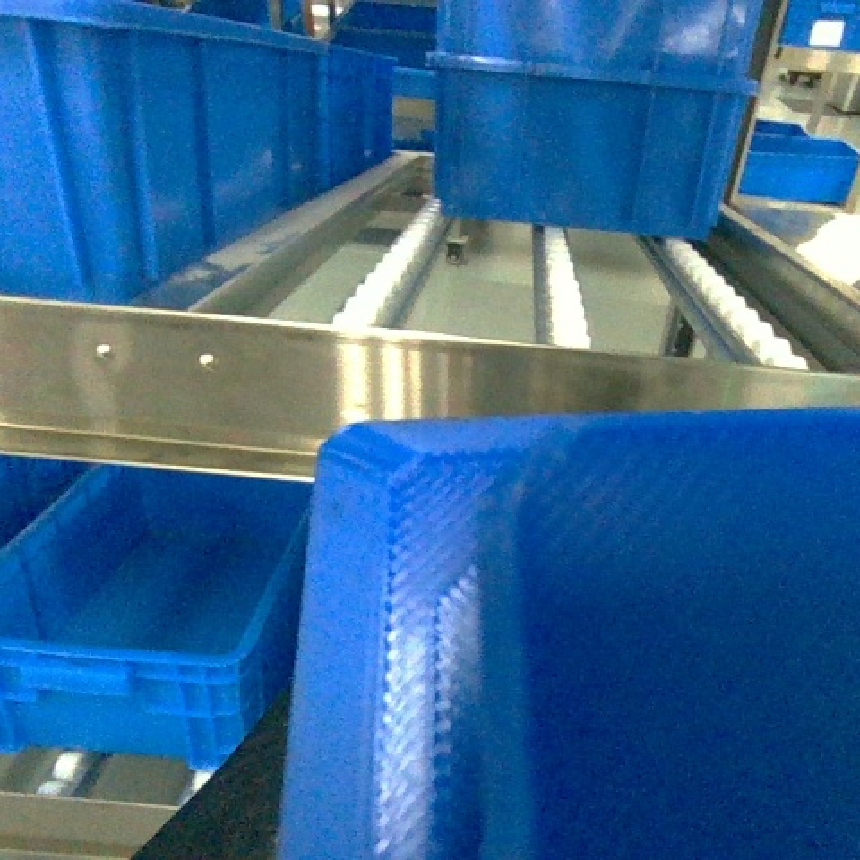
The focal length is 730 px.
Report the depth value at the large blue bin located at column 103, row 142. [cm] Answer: 39.6 centimetres
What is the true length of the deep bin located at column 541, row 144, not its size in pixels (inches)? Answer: 12.7 inches
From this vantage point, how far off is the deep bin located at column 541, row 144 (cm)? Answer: 79.2 centimetres
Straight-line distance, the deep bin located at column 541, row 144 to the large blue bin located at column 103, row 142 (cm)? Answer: 50.3 centimetres
